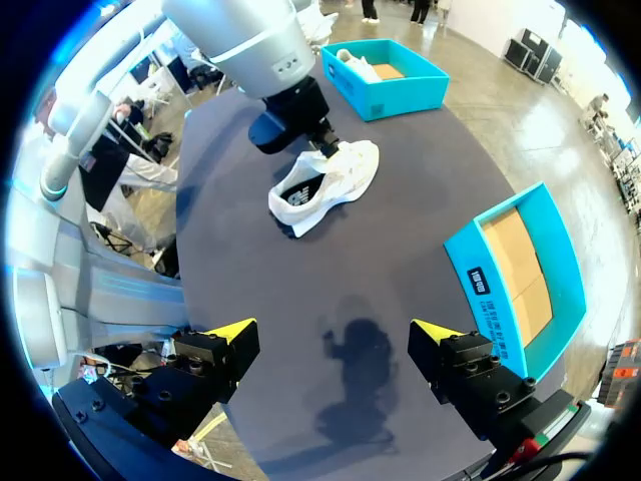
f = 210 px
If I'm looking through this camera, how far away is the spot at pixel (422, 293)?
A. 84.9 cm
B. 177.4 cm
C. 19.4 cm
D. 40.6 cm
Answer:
D
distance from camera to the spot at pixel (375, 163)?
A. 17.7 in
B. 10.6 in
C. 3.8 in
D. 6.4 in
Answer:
A
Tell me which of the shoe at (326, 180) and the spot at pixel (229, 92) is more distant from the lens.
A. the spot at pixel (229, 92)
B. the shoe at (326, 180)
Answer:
A
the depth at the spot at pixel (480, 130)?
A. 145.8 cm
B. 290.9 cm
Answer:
A
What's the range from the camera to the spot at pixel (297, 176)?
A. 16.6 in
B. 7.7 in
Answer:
A
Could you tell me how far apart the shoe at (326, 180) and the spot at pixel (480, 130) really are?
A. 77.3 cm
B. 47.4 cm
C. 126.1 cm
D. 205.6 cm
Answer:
D
